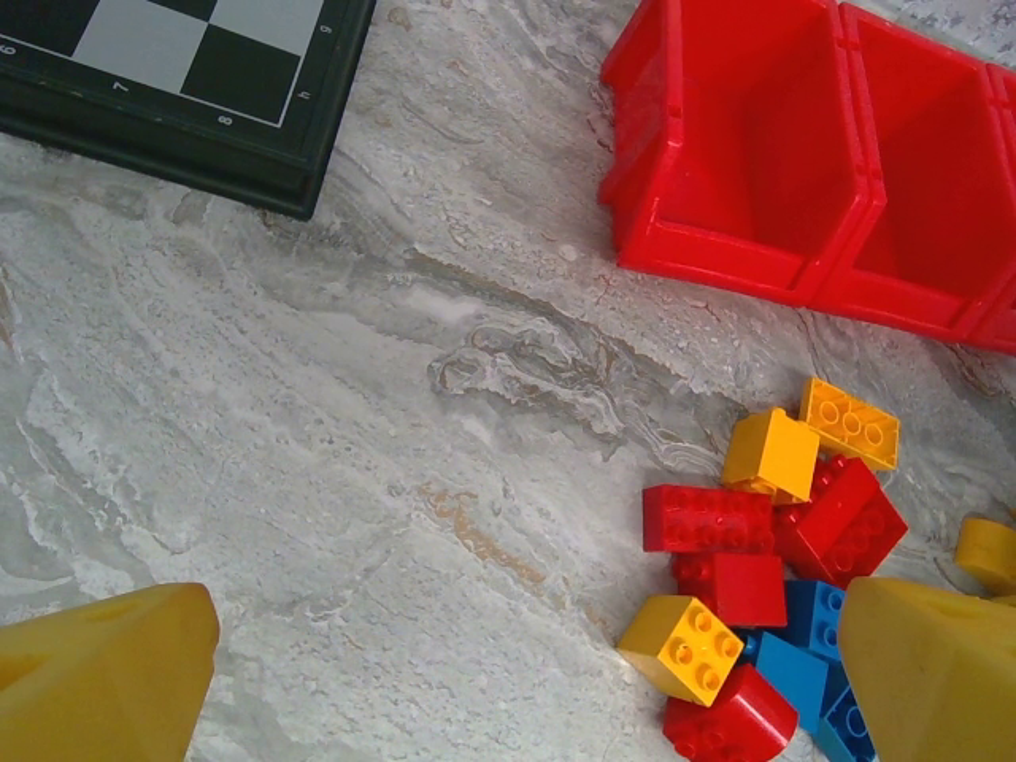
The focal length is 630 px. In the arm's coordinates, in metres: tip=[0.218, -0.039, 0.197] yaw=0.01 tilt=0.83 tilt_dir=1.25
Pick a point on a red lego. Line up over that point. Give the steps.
Red lego: at (686, 519)
Where the gripper would land: (375, 602)
Offset right in the image: about 0.142 m
Offset up in the image: about 0.037 m
Image right, in the arm's axes = (cos(yaw), sin(yaw)) = (cos(0.01), sin(0.01)) = (1.000, 0.010)
Image up, in the arm's axes = (-sin(yaw), cos(yaw)) = (-0.010, 1.000)
Move = offset right * image right + offset up * image up = 0.142 * (1.000, 0.010) + 0.037 * (-0.010, 1.000) = (0.142, 0.038) m
New position = tip + move = (0.218, -0.039) + (0.142, 0.038) = (0.360, -0.001) m
Distance to move = sqrt(0.142^2 + 0.038^2) = 0.147 m
Lined up already (within 0.02 m)? 0.147 >= 0.02, so no
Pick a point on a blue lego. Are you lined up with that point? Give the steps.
Blue lego: at (791, 670)
Where the gripper would land: (375, 602)
Offset right in the image: about 0.184 m
Offset up in the image: about -0.031 m
Image right, in the arm's axes = (cos(yaw), sin(yaw)) = (cos(0.01), sin(0.01)) = (1.000, 0.010)
Image up, in the arm's axes = (-sin(yaw), cos(yaw)) = (-0.010, 1.000)
Move = offset right * image right + offset up * image up = 0.184 * (1.000, 0.010) + (-0.031) * (-0.010, 1.000) = (0.184, -0.029) m
New position = tip + move = (0.218, -0.039) + (0.184, -0.029) = (0.402, -0.068) m
Distance to move = sqrt(0.184^2 + (-0.029)^2) = 0.186 m
Lined up (within 0.02 m)? 0.186 >= 0.02, so no
